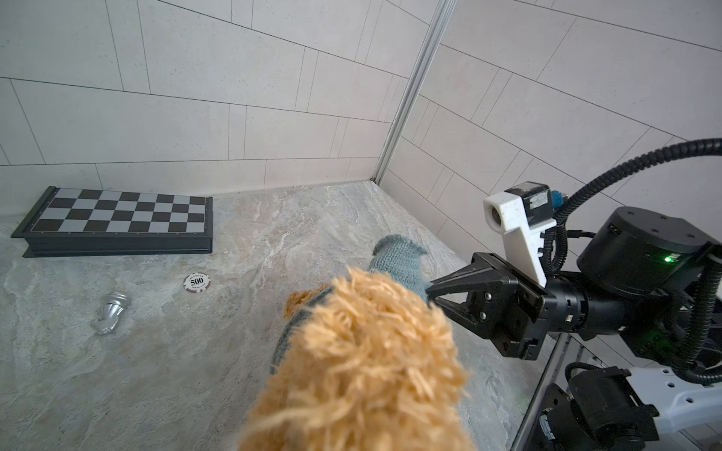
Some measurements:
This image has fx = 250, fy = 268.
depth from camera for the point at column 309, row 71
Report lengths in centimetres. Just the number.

60.3

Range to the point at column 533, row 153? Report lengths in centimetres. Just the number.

64.4

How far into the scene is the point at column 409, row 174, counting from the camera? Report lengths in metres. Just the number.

0.917

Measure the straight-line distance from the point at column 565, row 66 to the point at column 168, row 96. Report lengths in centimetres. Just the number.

84.4

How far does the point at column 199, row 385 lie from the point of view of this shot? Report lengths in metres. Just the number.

0.330

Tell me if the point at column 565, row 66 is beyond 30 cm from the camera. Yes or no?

Yes.

